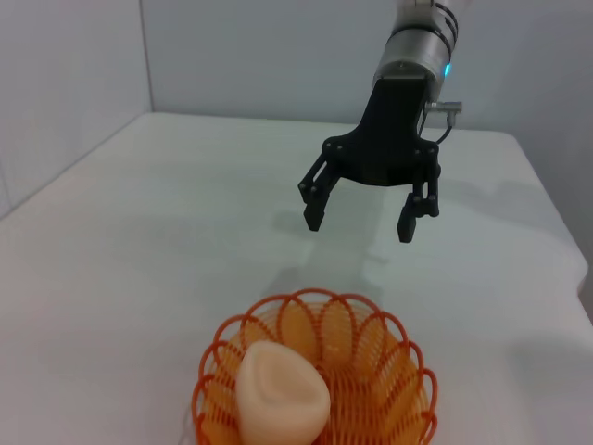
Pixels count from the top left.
point column 546, row 421 depth from viewpoint:
0.366 metres
closest between point column 525, row 253 and point column 248, row 29:
point column 525, row 253
more distant: point column 303, row 353 or point column 304, row 99:
point column 304, row 99
point column 150, row 120 camera range:
0.890 metres
lens-to-point column 471, row 338 distance:
0.437 metres
Euclidean distance point column 525, row 253 to point column 303, row 353:
0.277 metres
